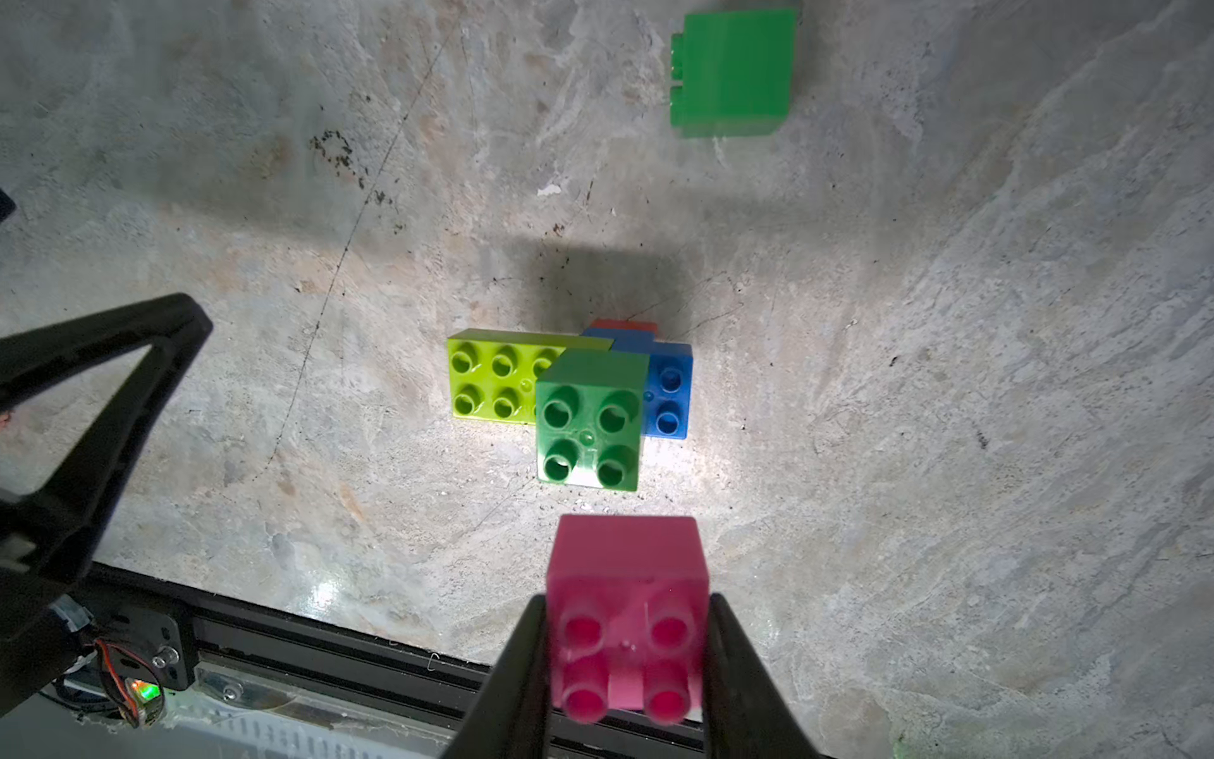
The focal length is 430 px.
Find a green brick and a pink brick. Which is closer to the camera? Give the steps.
Green brick: at (592, 388), depth ≈ 12.7 cm
Pink brick: at (626, 567), depth ≈ 8.3 cm
Compare the depths: 8.3 < 12.7
Answer: pink brick
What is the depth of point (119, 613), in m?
0.297
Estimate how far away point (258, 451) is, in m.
0.262
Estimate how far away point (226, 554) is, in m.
0.287
